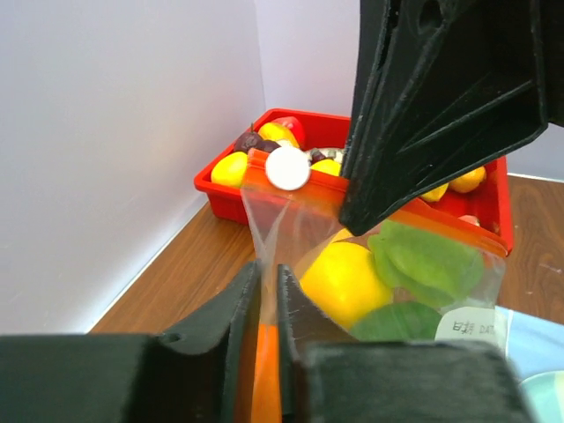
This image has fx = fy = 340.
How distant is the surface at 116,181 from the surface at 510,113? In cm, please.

44.8

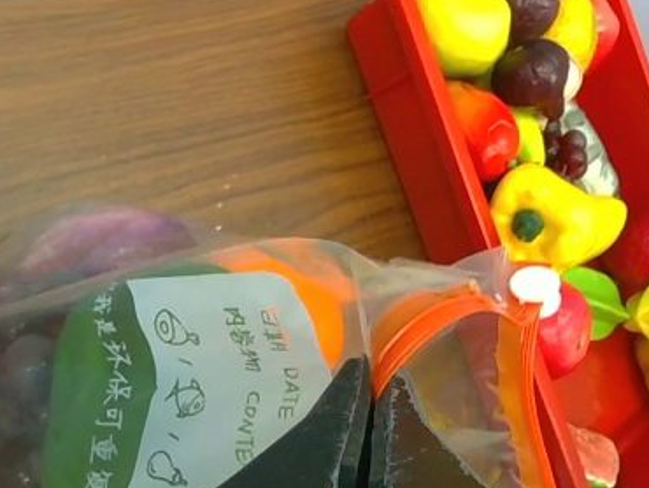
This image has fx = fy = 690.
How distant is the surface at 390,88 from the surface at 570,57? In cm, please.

13.7

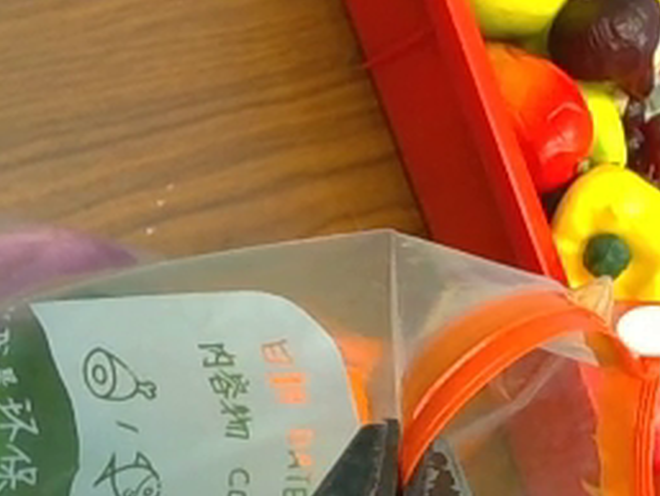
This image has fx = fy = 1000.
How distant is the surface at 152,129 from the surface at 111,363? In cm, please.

23.7

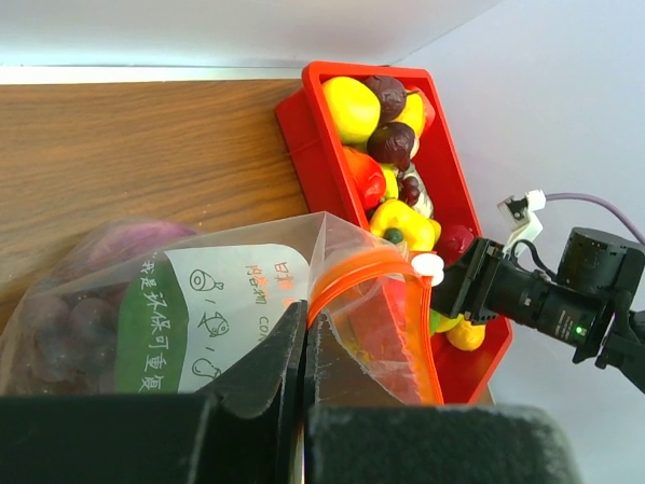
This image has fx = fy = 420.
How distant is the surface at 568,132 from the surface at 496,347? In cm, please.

33.5

